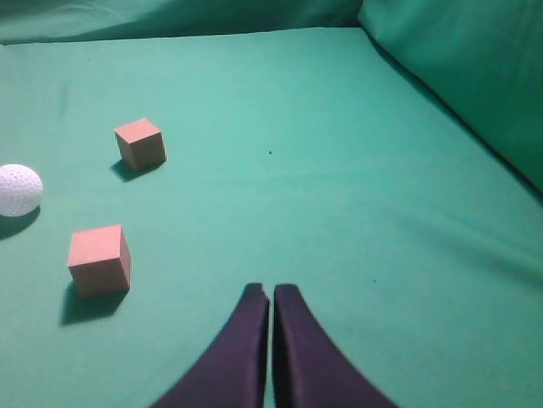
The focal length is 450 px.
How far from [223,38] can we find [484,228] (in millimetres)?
468

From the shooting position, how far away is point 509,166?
0.39m

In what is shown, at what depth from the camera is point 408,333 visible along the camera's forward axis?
0.27 m

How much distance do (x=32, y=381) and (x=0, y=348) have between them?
34 mm

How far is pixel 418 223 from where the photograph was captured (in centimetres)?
34.0

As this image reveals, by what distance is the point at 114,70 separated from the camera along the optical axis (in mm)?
570

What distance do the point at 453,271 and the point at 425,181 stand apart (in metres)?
0.10

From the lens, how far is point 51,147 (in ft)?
1.41

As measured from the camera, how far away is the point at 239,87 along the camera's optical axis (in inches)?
20.58

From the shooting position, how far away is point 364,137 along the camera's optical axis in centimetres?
43.4

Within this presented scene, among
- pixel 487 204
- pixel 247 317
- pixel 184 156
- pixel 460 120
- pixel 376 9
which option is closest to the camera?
pixel 247 317

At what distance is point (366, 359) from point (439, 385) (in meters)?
0.04

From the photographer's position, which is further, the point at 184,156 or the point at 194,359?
the point at 184,156

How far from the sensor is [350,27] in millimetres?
678

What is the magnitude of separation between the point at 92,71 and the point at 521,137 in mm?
491

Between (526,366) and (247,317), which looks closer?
(247,317)

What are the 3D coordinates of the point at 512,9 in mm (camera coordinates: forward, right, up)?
(388, 211, 170)

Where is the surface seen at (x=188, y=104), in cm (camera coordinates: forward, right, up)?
(49.2, -9.2, 10.9)

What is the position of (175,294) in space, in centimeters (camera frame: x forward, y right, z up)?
(29.3, -6.2, -5.8)

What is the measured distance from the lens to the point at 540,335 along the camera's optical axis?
0.26 m

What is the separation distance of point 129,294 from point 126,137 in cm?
14.9

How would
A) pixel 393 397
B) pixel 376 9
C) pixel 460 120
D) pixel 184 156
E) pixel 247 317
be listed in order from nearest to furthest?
1. pixel 247 317
2. pixel 393 397
3. pixel 184 156
4. pixel 460 120
5. pixel 376 9

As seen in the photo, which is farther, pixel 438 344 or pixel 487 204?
pixel 487 204
